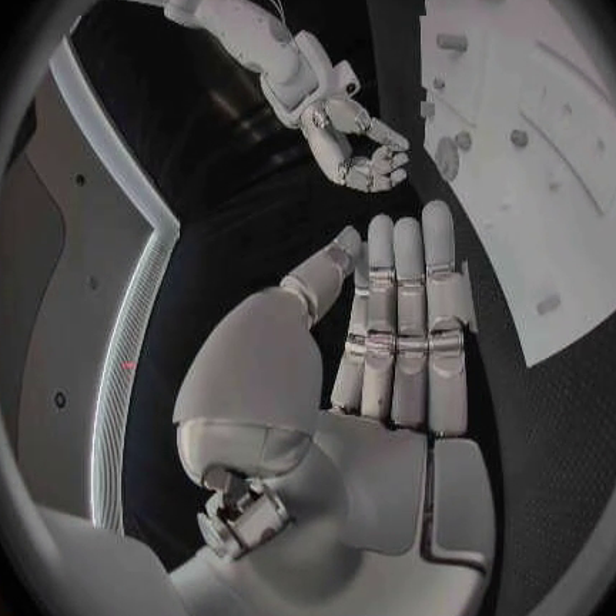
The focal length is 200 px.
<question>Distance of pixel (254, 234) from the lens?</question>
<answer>around 113.8 cm</answer>
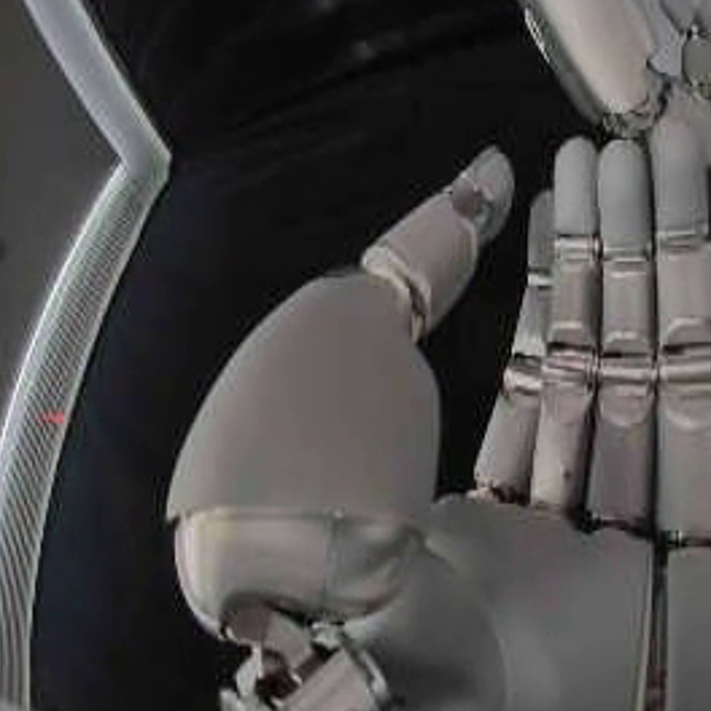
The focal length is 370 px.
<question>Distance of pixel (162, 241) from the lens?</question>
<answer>around 137.4 cm</answer>
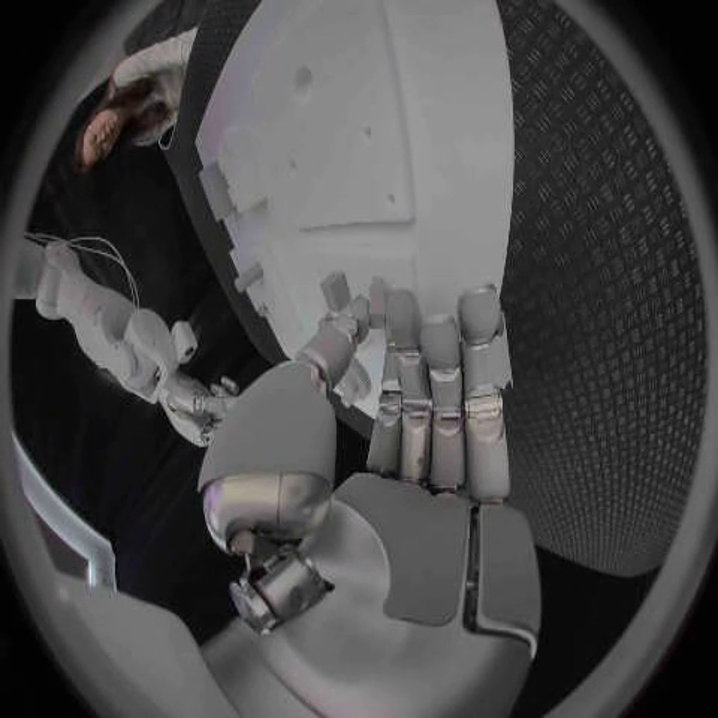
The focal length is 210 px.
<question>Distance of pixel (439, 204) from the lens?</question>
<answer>around 9.1 cm</answer>
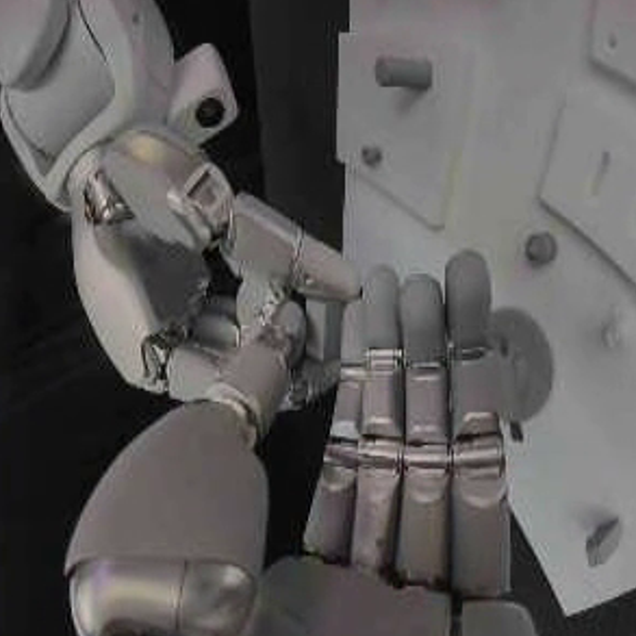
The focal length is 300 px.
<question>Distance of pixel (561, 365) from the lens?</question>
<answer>around 13.9 cm</answer>
